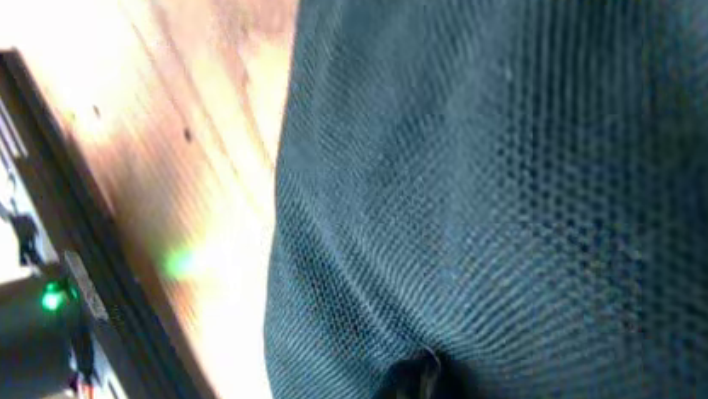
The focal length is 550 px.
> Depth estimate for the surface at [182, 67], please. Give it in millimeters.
Relative to the camera, the surface at [182, 67] sits at a depth of 208 mm.
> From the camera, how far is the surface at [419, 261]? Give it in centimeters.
The surface at [419, 261] has a depth from the camera of 9.2 cm.
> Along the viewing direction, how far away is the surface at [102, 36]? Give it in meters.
The z-distance from the camera to the surface at [102, 36] is 0.260 m.
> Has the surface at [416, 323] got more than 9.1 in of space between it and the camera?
No
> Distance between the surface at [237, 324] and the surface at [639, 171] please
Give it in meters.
A string stretched from the surface at [237, 324] to the surface at [639, 171] would measure 0.184 m.
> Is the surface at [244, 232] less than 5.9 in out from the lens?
No
